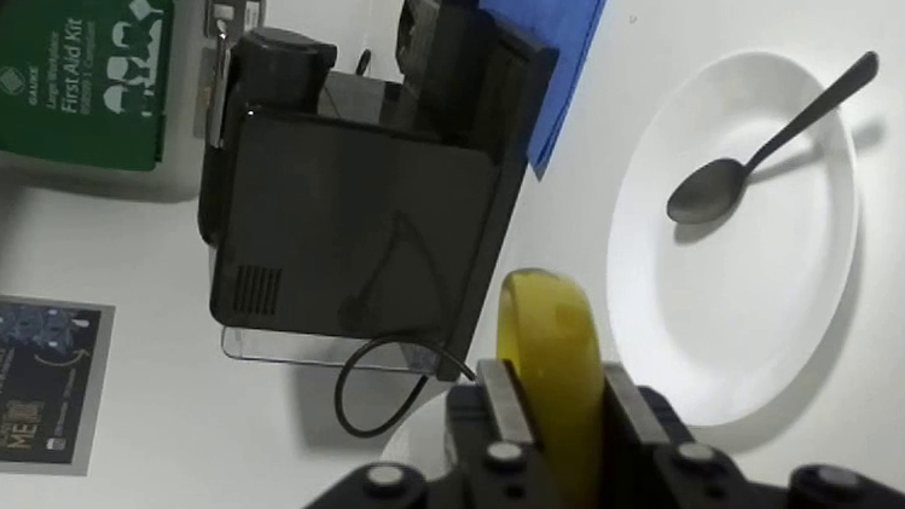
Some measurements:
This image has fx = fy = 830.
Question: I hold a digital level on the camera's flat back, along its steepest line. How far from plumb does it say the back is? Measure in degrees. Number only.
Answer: 20

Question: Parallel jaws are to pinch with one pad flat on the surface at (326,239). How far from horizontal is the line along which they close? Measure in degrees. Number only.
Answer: 2

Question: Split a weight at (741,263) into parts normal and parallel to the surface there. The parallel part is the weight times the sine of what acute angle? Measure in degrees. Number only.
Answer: 1

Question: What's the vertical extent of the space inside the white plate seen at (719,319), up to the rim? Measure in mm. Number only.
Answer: 13

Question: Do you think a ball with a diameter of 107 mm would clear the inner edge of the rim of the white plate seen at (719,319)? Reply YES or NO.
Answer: YES

